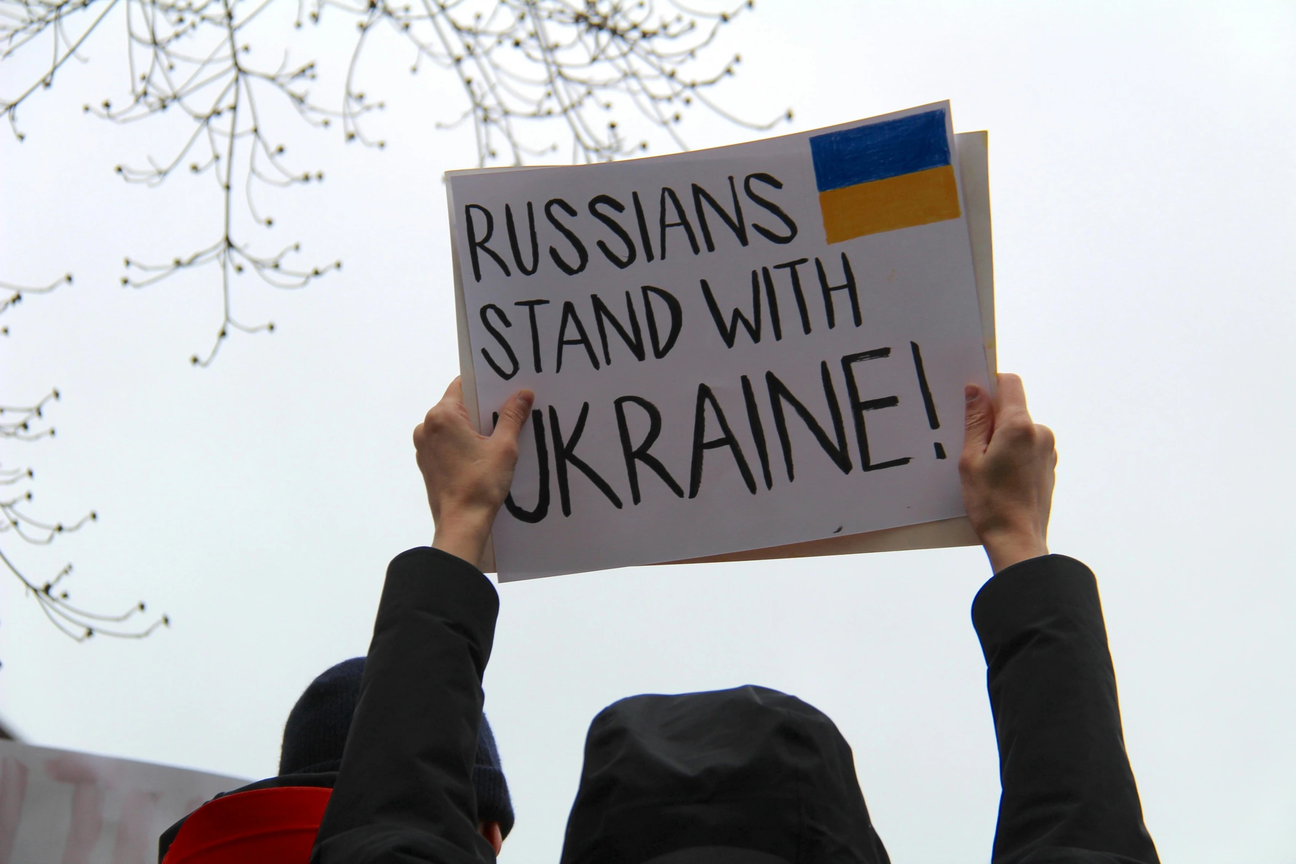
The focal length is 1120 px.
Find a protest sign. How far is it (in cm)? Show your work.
Position in the image: (731, 345)
Opposite edges: (467, 395), (987, 290)
Apparent size = √((987 - 467)² + (395 - 290)²) = 530 px
Actual size ≈ 42.8 cm
Distance = focal length × actual size / apparent size = 1120 × 42.8 / 530 = 90.4 cm
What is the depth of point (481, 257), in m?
0.93
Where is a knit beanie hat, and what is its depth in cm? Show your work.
Position in the image: (333, 727)
Opposite edges: (292, 711), (507, 789)
Apparent size = √((507 - 292)² + (789 - 711)²) = 229 px
Actual size ≈ 20.8 cm
Distance = focal length × actual size / apparent size = 1120 × 20.8 / 229 = 101.7 cm
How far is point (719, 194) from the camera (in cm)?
92.9
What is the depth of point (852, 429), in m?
0.89
